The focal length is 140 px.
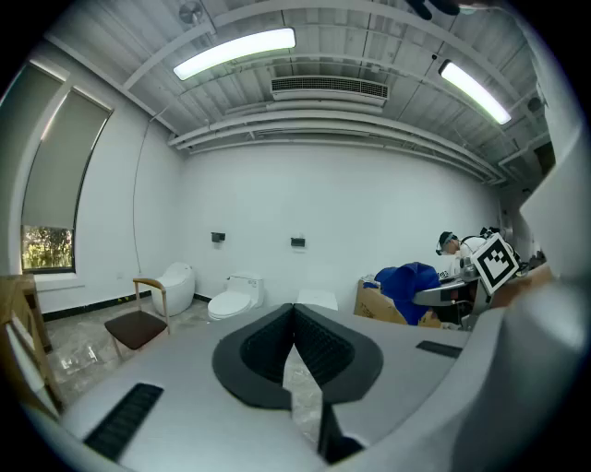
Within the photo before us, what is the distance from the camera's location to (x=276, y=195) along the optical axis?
5.834 feet

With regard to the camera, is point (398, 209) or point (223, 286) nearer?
point (398, 209)

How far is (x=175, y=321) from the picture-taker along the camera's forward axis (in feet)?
4.017

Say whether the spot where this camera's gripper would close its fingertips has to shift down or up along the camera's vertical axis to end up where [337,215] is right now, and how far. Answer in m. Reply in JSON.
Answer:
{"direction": "up", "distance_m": 0.327}

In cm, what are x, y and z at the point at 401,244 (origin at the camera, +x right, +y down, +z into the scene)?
(138.4, 9.5, 153.2)

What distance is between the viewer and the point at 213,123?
4.661 feet

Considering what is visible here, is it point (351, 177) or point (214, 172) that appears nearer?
point (351, 177)

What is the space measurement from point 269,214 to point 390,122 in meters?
1.893

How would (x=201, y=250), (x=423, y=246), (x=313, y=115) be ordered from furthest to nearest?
(x=201, y=250)
(x=423, y=246)
(x=313, y=115)

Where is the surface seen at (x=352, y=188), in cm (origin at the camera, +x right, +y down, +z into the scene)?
(75.0, -62.6, 164.8)

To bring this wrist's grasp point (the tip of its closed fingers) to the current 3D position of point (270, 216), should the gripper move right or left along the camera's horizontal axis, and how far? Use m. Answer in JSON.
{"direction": "left", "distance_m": 0.312}

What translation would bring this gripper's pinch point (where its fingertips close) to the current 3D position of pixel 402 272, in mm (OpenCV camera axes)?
(187, 10, 99)

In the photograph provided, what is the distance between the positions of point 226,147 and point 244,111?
2.323ft

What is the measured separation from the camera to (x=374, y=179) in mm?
1609

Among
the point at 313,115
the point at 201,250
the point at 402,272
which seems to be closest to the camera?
the point at 402,272

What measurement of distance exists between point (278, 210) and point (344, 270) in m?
1.128

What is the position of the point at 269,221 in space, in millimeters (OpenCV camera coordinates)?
(-315, -204, 1780)

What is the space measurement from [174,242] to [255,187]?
5.608ft

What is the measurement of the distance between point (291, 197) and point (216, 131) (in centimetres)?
154.1

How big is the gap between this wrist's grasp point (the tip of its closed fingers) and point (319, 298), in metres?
1.436

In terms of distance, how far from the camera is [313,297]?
1.418 m

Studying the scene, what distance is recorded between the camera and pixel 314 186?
1.715m

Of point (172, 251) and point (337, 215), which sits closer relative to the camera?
point (337, 215)

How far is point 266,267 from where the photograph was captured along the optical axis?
1769 mm

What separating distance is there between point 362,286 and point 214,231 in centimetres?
209.3

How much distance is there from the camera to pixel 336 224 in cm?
166.2

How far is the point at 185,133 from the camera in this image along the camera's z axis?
66.72 inches
